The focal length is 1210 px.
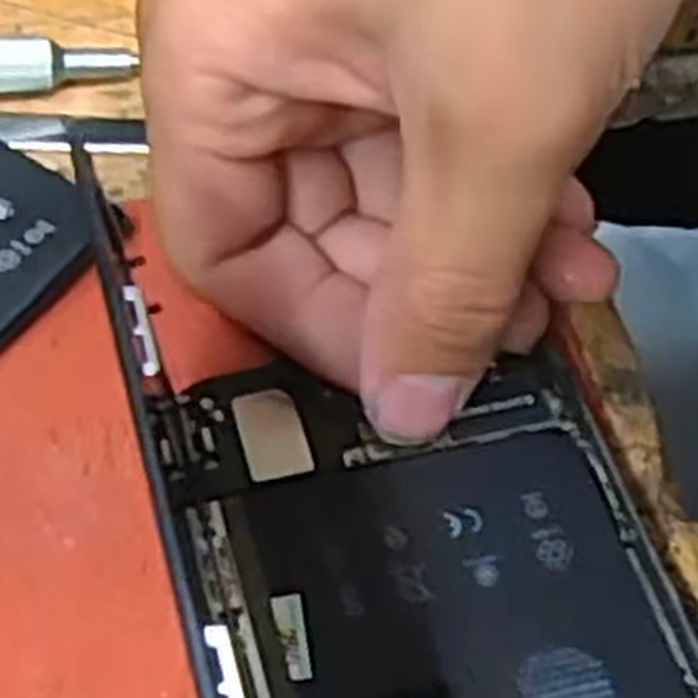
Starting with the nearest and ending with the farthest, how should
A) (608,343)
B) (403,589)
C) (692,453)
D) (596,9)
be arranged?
(596,9) → (403,589) → (608,343) → (692,453)

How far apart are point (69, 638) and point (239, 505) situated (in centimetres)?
3.8

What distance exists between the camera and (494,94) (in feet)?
0.604

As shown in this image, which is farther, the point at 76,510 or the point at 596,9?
the point at 76,510

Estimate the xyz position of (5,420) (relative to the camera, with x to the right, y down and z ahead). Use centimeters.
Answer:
(-6.5, 1.3, 22.6)

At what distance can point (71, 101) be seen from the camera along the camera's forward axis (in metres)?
0.284

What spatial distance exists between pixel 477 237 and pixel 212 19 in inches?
2.15

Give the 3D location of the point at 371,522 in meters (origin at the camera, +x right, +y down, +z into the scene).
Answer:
(0.004, 0.031, 0.216)

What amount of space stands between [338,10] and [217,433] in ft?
0.260

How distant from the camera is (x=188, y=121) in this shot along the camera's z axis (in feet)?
0.669

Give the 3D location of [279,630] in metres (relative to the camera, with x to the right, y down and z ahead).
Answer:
(-0.012, 0.047, 0.202)

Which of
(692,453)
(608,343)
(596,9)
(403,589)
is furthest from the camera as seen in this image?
(692,453)

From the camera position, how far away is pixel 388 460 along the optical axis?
0.733 ft

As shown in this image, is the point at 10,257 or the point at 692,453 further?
the point at 692,453

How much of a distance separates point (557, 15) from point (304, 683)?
110mm

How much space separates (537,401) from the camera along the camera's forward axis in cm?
23.3

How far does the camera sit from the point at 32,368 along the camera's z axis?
23.2cm

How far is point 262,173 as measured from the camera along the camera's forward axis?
0.701ft

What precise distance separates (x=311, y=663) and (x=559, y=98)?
0.318 ft

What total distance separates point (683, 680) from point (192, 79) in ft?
0.418

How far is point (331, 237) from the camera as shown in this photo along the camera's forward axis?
0.234m

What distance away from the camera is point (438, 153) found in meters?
0.193

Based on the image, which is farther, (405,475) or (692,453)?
(692,453)
